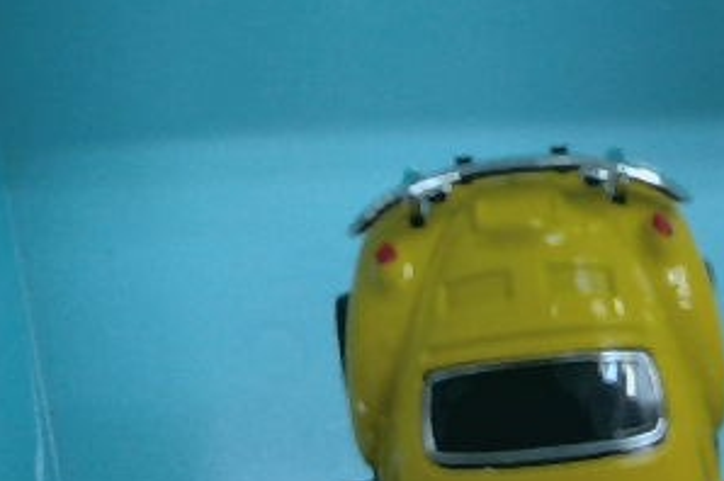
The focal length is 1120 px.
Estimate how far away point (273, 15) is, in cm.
24.7
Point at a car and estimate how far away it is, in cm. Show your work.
Pixel: (535, 338)
Opposite edges: (358, 444), (715, 436)
Span in the image = √((715 − 358)² + (444 − 436)²) = 357 px
Physical span ≈ 4.2 cm
Depth = focal length × physical span ÷ span in the image = 1120 × 4.2 ÷ 357 = 13.2 cm
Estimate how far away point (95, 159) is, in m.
0.264
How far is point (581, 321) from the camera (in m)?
0.129
